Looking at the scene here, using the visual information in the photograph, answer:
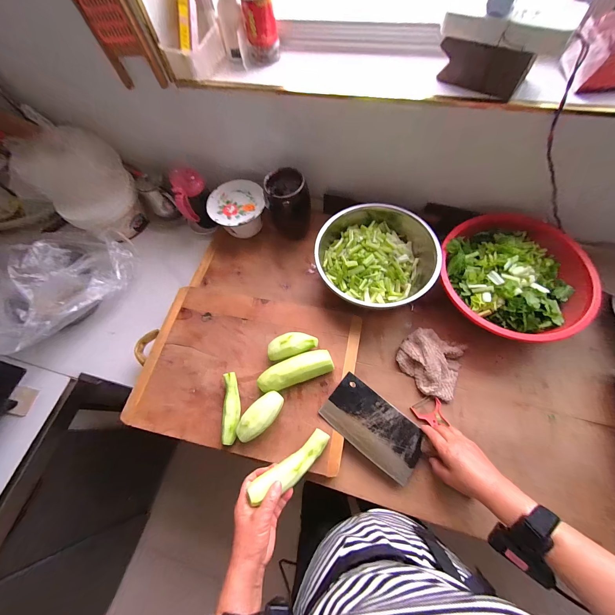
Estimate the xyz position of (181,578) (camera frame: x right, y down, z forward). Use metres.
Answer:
(-0.522, 1.120, 1.099)

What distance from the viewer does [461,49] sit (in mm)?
431

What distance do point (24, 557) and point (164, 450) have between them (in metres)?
0.470

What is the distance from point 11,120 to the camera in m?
0.672

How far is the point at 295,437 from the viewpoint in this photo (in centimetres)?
48.8

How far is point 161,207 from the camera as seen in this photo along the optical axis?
0.740 meters

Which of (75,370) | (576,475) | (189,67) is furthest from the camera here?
(75,370)

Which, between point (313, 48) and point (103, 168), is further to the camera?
point (103, 168)

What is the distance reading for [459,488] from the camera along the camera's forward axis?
16.01 inches

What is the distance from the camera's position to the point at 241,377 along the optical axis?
21.35 inches

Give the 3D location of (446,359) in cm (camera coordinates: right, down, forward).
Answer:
(28.9, 10.7, 55.5)

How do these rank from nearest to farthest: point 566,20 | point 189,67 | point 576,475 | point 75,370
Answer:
point 566,20
point 576,475
point 189,67
point 75,370

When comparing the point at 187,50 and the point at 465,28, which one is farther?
the point at 187,50

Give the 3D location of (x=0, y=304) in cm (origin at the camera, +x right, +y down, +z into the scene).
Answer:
(-70.0, -0.8, 60.7)

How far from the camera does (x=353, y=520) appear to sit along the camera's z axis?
1.431 feet

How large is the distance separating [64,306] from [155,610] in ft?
4.221

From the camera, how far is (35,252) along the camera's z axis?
0.632 metres

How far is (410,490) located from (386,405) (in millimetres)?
145

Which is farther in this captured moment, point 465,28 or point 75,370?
point 75,370

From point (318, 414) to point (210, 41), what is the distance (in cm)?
75.8

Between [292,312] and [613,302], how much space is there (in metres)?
0.687

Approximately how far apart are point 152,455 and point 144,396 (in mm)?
723

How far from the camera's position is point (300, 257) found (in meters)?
0.667
